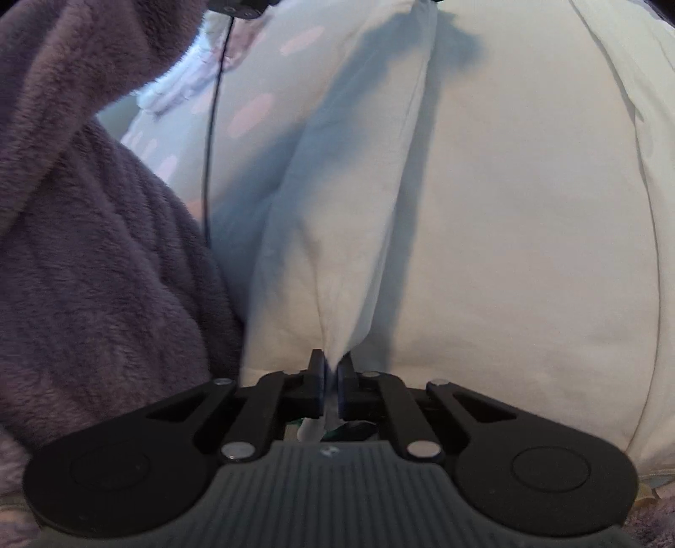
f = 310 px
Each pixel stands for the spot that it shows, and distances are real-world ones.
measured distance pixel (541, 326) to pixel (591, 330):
2.7 cm
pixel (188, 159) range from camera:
35.5 cm
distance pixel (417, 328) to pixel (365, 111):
13.4 cm
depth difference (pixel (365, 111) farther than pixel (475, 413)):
10.0 cm
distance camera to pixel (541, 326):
12.4 cm
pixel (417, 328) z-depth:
15.5 cm
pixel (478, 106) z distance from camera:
17.5 cm
